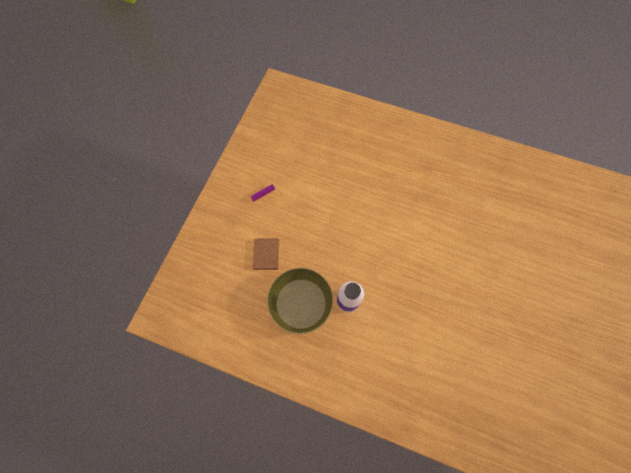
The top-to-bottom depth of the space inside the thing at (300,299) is 0.045 m.
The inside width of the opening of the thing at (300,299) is 0.129 m.
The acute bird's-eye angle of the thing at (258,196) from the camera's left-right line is 33 degrees.
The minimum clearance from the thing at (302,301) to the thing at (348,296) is 0.009 m.
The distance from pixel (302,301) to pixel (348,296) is 0.138 m.
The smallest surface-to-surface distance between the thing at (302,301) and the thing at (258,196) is 0.202 m.
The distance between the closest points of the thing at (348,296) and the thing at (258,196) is 0.290 m.
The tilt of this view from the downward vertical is 20 degrees.
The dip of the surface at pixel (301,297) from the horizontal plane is 0 degrees.
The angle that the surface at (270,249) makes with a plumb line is 90 degrees.
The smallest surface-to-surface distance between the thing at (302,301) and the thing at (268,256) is 0.032 m.
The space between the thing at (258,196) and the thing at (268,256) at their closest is 0.096 m.
